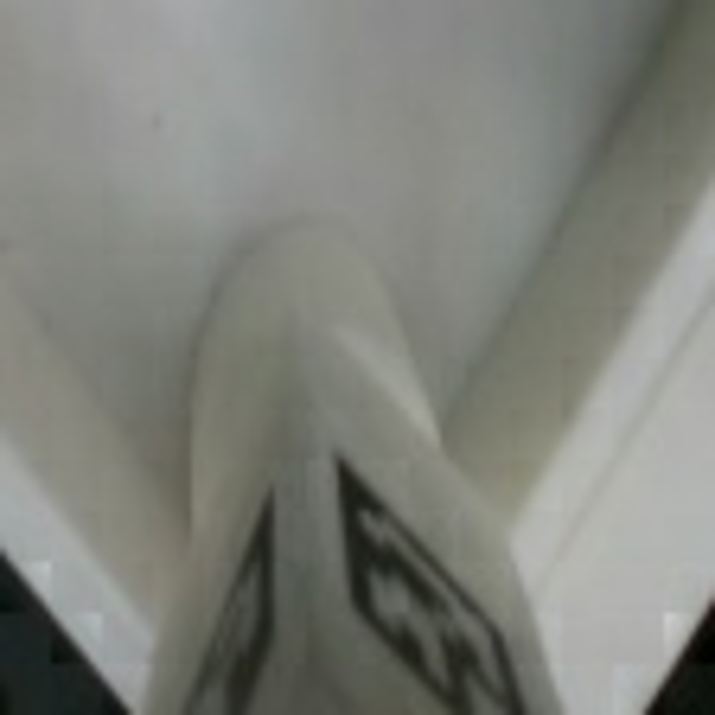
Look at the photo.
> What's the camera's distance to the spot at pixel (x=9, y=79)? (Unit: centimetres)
I'd say 14 cm.
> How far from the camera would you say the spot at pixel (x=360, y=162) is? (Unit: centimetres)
It's 15 cm away.
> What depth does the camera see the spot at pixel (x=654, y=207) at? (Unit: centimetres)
Approximately 14 cm.
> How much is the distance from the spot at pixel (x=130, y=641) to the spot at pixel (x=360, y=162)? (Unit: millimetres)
The distance is about 51 mm.
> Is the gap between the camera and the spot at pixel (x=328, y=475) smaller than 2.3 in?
No
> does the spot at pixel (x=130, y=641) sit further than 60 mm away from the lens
Yes
